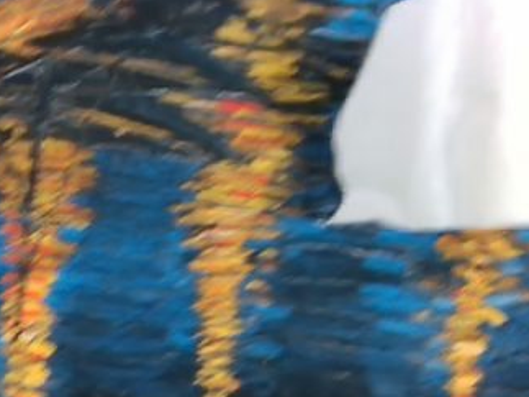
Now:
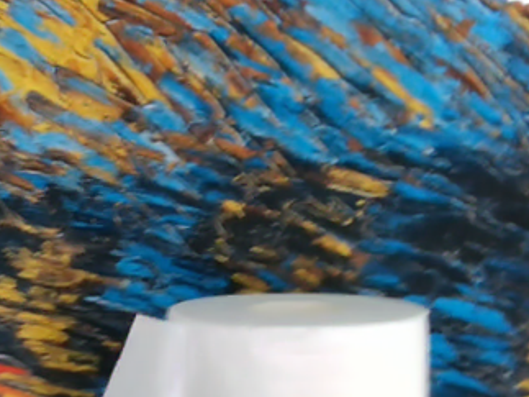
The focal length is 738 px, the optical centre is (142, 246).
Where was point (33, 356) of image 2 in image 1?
[265, 93]
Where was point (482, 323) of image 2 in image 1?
out of view
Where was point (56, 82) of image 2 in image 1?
out of view
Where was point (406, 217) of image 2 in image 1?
out of view
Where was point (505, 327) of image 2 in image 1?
out of view
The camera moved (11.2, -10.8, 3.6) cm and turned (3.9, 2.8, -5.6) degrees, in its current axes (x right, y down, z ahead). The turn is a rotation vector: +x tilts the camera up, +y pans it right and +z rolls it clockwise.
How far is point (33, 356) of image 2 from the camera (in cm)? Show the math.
Same point in image 1: (265, 93)
Lens distortion: small
Without the rotation = (265, 93) rotated by (-3.9, -2.8, 5.6) degrees = (239, 156)
Parallax in x = 239 - 33 = 206 px
Pixels from centre = 239 - 142 = 97 px
Depth = (focal length * move right - pixels from centre * move ahead) / parallax = (738 * 11.2 - 97 * 3.6) / 206 = (8265.6 - 349.2) / 206 = 7916.4 / 206 = 38.4 cm
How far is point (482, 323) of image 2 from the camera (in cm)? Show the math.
Same point in image 1: out of view, so can't triangulate
Depth: about 38.5 cm
